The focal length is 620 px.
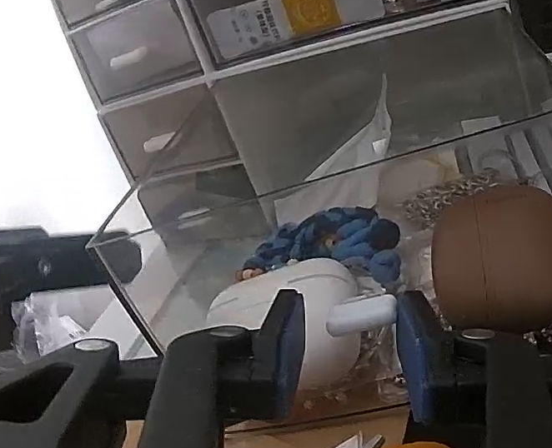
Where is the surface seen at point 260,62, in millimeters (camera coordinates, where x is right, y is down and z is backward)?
(-8, -75, -282)

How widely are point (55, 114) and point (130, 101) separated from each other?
0.908 feet

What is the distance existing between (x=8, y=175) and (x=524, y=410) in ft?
2.13

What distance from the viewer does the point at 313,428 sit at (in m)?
0.20

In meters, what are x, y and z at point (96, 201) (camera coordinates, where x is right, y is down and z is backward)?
(-0.180, -0.020, -0.600)

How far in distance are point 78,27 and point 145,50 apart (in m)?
0.04

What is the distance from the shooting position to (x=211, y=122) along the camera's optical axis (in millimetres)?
311

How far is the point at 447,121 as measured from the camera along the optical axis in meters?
0.27

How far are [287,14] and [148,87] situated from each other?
0.289ft

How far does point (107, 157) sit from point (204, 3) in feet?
1.02

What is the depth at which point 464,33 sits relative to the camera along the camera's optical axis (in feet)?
0.81

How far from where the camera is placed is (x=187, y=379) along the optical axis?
0.08 meters

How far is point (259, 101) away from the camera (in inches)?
11.71

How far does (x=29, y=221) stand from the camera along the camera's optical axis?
65.5cm

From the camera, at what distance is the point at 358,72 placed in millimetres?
274

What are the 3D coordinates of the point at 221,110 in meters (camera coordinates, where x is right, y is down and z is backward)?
(-0.028, -0.057, -0.307)

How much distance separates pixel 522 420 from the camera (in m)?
0.07

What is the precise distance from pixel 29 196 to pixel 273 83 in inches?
17.23
